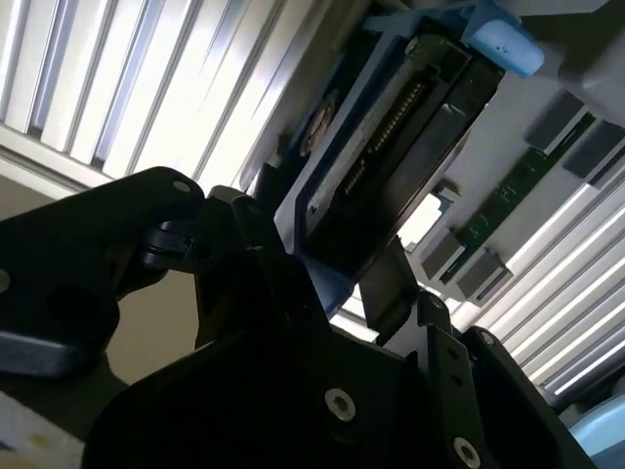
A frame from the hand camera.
I'd like the distance from the camera to the surface at x=424, y=318.
10.5cm
What's the z-distance of the surface at x=604, y=105 from the camera?
10.8cm
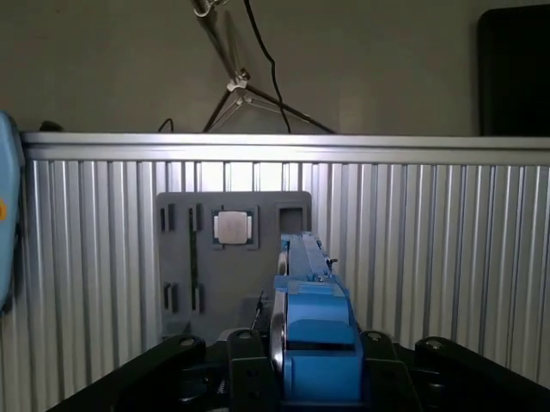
I'd like the distance from the camera to the surface at x=320, y=165.
45.4cm
What's the z-distance of the surface at x=92, y=353 from the camera?
47.4cm
